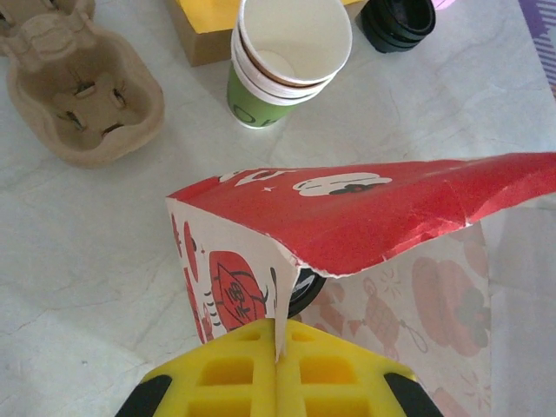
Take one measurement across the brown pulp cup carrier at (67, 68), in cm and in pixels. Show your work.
Actual span ~ 12.8 cm
Opposite edges: (31, 17), (126, 152)
Span in the image = sqrt((126 - 31)**2 + (152 - 17)**2) = 165 px
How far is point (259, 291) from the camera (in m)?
0.10
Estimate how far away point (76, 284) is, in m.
0.32
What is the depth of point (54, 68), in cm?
28.3
